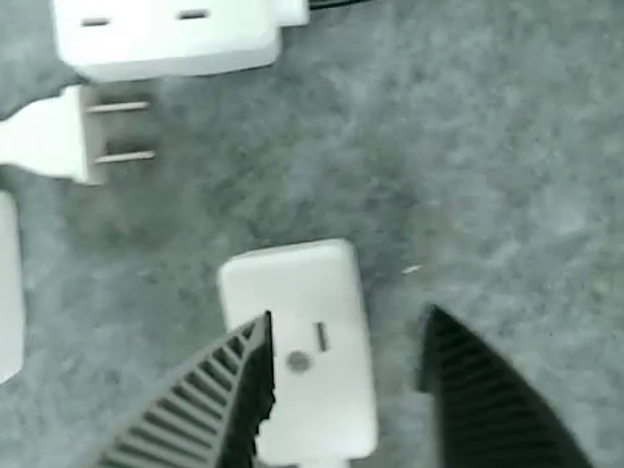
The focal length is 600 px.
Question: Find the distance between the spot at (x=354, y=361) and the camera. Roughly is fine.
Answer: 14 cm.

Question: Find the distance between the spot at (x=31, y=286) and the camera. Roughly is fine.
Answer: 16 cm.

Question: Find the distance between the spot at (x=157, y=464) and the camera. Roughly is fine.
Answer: 8 cm.

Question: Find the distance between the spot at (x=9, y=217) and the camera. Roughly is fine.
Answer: 15 cm.

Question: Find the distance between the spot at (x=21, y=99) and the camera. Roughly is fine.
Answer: 16 cm.

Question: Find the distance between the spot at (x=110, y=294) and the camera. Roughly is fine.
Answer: 16 cm.

